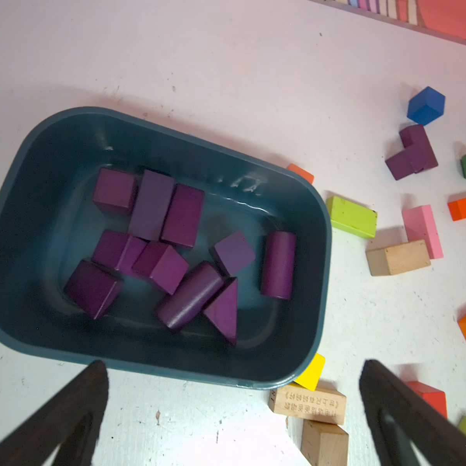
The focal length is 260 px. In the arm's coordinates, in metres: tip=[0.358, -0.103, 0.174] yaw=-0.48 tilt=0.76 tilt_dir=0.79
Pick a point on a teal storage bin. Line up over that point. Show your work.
Teal storage bin: at (47, 224)
Going straight down, the gripper lands at: (187, 329)
Gap right in the picture ≈ -0.120 m
Gap up in the picture ≈ 0.082 m
Picture right, in the arm's axes = (cos(yaw), sin(yaw)) = (cos(-0.48), sin(-0.48)) = (0.887, -0.462)
Picture up, in the arm's axes = (-sin(yaw), cos(yaw)) = (0.462, 0.887)
Move = gap right · picture right + gap up · picture up = -0.120 · (0.887, -0.462) + 0.082 · (0.462, 0.887) = (-0.069, 0.128) m
Goal = tip + move = (0.358, -0.103) + (-0.069, 0.128) = (0.289, 0.025) m
Distance to move = √((-0.069)² + 0.128²) = 0.145 m
Lined up before moving (within 0.02 m)? 0.145 ≥ 0.02, so no
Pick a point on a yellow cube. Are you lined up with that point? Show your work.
Yellow cube: at (313, 379)
Going straight down, the gripper lands at: (187, 329)
Gap right in the picture ≈ 0.112 m
Gap up in the picture ≈ -0.041 m
Picture right, in the arm's axes = (cos(yaw), sin(yaw)) = (cos(-0.48), sin(-0.48)) = (0.887, -0.462)
Picture up, in the arm's axes = (-sin(yaw), cos(yaw)) = (0.462, 0.887)
Move = gap right · picture right + gap up · picture up = 0.112 · (0.887, -0.462) + (-0.041) · (0.462, 0.887) = (0.080, -0.088) m
Goal = tip + move = (0.358, -0.103) + (0.080, -0.088) = (0.438, -0.191) m
Distance to move = √(0.080² + (-0.088)²) = 0.119 m
Lined up (within 0.02 m)? 0.119 ≥ 0.02, so no
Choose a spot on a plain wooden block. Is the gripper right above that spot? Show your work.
Plain wooden block: at (404, 258)
Going straight down, the gripper lands at: (187, 329)
Gap right in the picture ≈ 0.230 m
Gap up in the picture ≈ 0.065 m
Picture right, in the arm's axes = (cos(yaw), sin(yaw)) = (cos(-0.48), sin(-0.48)) = (0.887, -0.462)
Picture up, in the arm's axes = (-sin(yaw), cos(yaw)) = (0.462, 0.887)
Move = gap right · picture right + gap up · picture up = 0.230 · (0.887, -0.462) + 0.065 · (0.462, 0.887) = (0.234, -0.049) m
Goal = tip + move = (0.358, -0.103) + (0.234, -0.049) = (0.592, -0.152) m
Distance to move = √(0.234² + (-0.049)²) = 0.239 m
Lined up (within 0.02 m)? 0.239 ≥ 0.02, so no
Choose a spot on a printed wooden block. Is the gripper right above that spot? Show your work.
Printed wooden block: at (321, 405)
Going straight down, the gripper lands at: (187, 329)
Gap right in the picture ≈ 0.127 m
Gap up in the picture ≈ -0.067 m
Picture right, in the arm's axes = (cos(yaw), sin(yaw)) = (cos(-0.48), sin(-0.48)) = (0.887, -0.462)
Picture up, in the arm's axes = (-sin(yaw), cos(yaw)) = (0.462, 0.887)
Move = gap right · picture right + gap up · picture up = 0.127 · (0.887, -0.462) + (-0.067) · (0.462, 0.887) = (0.082, -0.118) m
Goal = tip + move = (0.358, -0.103) + (0.082, -0.118) = (0.440, -0.221) m
Distance to move = √(0.082² + (-0.118)²) = 0.144 m
Lined up (within 0.02 m)? 0.144 ≥ 0.02, so no
